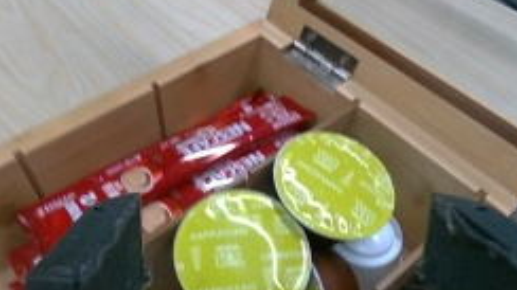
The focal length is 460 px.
the metal hinge @ x=314, y=51 aperture needed (centimeters):
1.9
